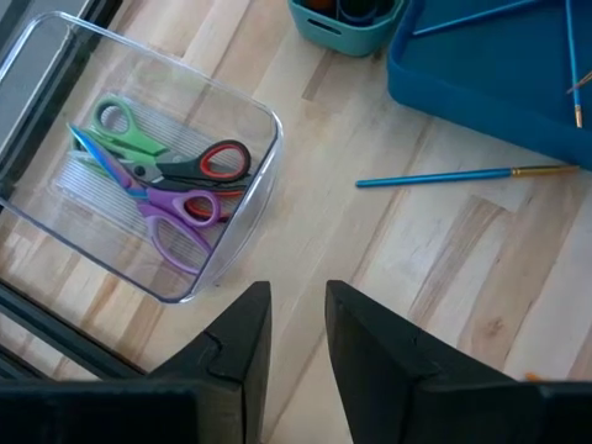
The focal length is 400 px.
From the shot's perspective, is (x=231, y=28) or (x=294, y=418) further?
(x=231, y=28)

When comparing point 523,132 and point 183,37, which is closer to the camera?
point 523,132

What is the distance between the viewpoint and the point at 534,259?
35.5cm

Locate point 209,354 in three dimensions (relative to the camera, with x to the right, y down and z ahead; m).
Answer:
(-0.014, 0.022, 0.064)

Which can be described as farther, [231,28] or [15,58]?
[231,28]

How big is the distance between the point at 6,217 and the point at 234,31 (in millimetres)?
309

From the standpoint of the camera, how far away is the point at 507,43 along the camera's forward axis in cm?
38.4

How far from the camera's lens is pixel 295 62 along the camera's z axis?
1.301ft

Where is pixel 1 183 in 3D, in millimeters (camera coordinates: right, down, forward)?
(-306, -40, 388)

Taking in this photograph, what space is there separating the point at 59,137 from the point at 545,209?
1.552 ft

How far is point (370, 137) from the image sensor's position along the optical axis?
1.247 ft

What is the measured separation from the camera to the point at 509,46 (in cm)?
38.3

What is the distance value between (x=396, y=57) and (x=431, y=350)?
35.0 centimetres

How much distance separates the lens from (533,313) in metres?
0.349

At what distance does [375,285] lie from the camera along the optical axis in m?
0.360

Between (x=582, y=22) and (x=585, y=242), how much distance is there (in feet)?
0.655

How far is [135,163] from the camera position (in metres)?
0.376
